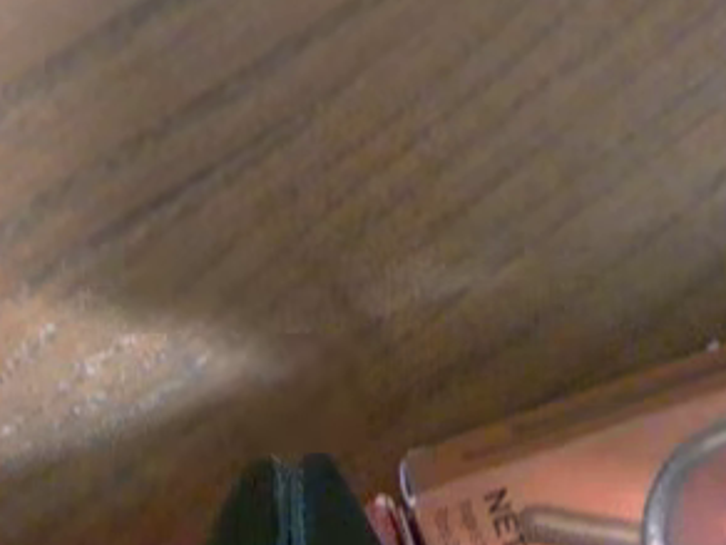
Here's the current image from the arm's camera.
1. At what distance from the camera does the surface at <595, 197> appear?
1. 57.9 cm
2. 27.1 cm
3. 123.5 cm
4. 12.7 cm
4. 12.7 cm
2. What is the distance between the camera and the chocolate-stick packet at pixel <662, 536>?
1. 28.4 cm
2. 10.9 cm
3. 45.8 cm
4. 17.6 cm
2. 10.9 cm
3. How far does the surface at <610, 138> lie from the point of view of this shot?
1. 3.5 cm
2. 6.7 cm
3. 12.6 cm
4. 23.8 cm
3. 12.6 cm
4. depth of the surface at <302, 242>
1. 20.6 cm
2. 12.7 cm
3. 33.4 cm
2. 12.7 cm
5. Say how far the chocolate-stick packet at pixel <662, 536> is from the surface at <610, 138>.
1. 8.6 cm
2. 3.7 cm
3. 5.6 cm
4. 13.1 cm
3. 5.6 cm
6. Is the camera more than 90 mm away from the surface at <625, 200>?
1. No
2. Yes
2. Yes
